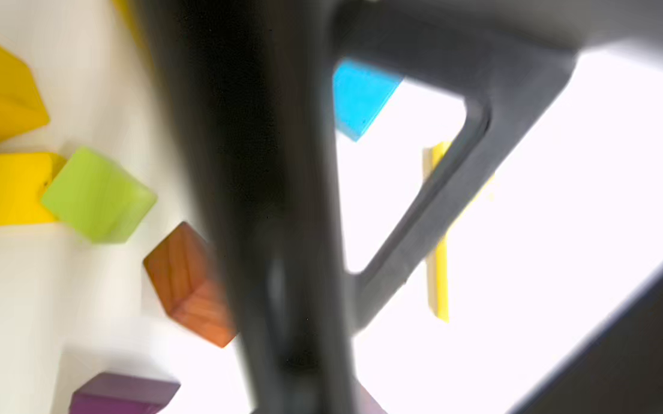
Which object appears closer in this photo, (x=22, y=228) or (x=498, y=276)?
(x=22, y=228)

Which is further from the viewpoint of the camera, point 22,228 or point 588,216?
point 588,216

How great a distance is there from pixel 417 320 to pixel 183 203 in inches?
5.38

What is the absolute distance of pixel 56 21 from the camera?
20.1 centimetres

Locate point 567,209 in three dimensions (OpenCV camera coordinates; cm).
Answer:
(13.3, 0.3, 23.2)

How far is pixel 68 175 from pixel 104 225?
0.025m

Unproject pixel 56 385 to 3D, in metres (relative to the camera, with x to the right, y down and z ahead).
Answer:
(-0.138, 0.084, 0.189)

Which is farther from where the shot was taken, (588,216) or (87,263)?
(588,216)

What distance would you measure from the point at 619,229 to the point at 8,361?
334 mm

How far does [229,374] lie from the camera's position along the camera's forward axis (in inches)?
7.92

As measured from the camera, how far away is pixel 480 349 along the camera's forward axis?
22.0 cm

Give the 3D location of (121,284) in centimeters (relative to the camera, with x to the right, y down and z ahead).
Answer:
(-10.6, 3.8, 19.7)

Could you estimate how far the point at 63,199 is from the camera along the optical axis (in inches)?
6.76

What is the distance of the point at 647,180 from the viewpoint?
240 mm

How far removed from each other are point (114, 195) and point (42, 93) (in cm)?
6.8

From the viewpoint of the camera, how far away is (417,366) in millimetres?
215

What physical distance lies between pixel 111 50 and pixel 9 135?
2.42 inches

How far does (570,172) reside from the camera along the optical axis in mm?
234

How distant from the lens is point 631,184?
23.9 centimetres

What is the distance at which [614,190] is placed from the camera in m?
0.237

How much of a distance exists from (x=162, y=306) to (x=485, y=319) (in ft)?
0.558
